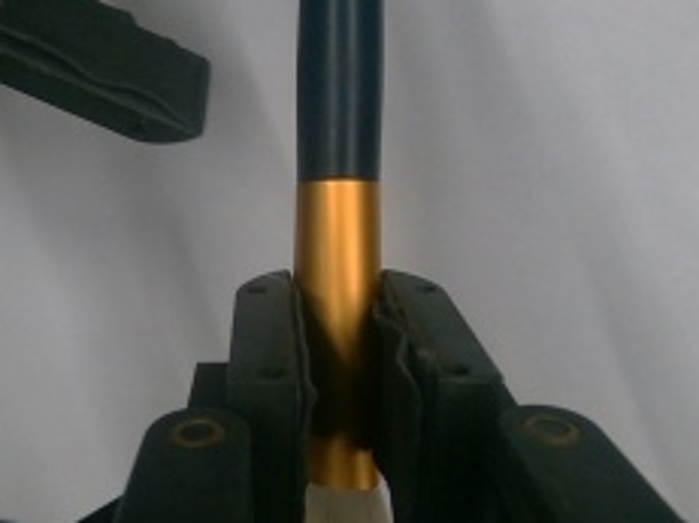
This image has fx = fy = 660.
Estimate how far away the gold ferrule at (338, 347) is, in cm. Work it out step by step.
Actual span ≈ 4.1 cm
Endpoints: (338, 179), (338, 488)
Apparent span = 488 - 179 = 309 px
Distance = focal length · actual span / apparent span = 660 · 4.1 / 309 = 8.8 cm
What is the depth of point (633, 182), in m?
0.176
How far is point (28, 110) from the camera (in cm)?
16.9
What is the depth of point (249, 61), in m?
0.172
